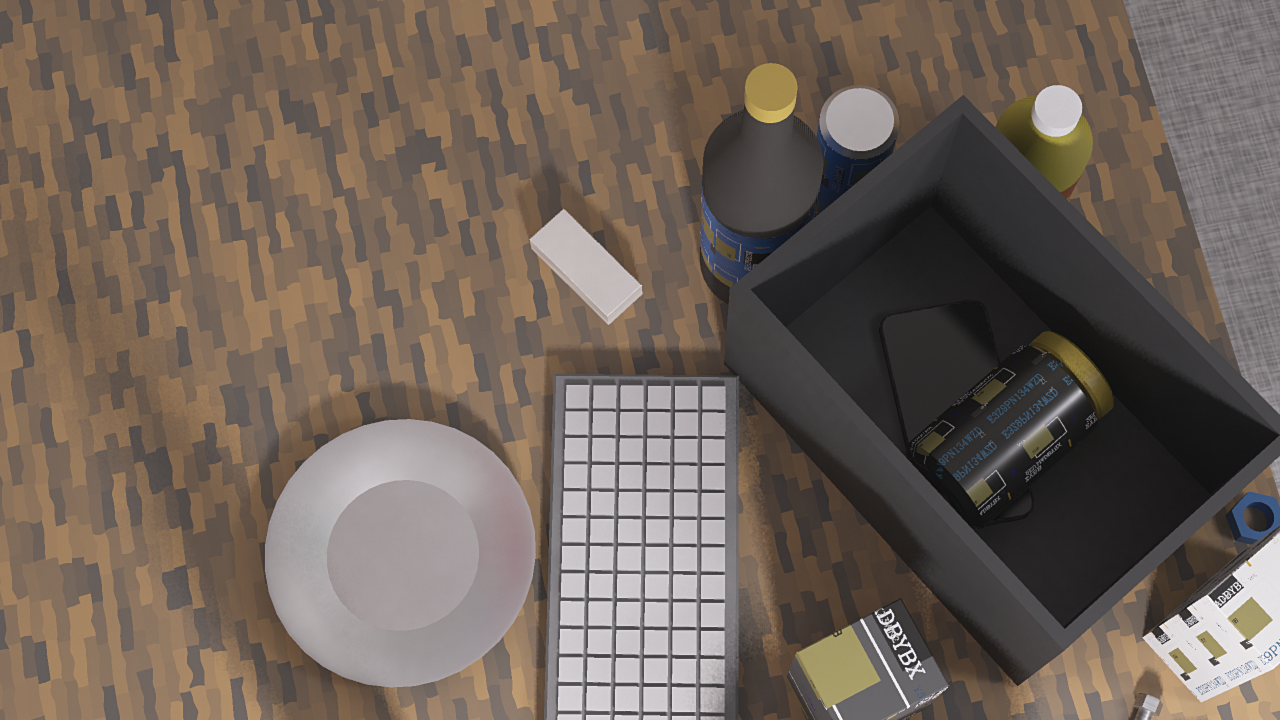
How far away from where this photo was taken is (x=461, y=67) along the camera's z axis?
147.8 cm

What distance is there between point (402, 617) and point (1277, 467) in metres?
1.083

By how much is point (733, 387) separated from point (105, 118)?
0.508 metres

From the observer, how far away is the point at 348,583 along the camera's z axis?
4.482ft

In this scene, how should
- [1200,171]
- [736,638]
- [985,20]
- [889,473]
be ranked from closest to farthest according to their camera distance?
[889,473]
[736,638]
[985,20]
[1200,171]

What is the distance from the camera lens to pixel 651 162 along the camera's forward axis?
1454 millimetres

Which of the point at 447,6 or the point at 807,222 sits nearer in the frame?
the point at 807,222

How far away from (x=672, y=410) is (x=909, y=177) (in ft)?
0.759

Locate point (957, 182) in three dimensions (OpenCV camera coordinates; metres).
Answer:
(0.218, -0.122, 1.365)

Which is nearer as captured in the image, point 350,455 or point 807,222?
point 807,222

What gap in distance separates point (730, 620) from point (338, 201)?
419 mm

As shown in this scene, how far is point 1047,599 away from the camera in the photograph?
1.355 metres

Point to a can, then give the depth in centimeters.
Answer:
(853, 138), 131.2 centimeters

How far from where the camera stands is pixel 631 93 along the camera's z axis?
4.821 feet

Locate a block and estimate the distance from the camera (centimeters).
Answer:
(586,266), 140.9 centimeters

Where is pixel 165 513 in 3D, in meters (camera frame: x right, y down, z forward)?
(-0.331, 0.107, 1.386)

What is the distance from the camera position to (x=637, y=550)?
135.6 cm

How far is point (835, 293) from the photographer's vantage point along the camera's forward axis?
1420mm

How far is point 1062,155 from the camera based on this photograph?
129.2cm
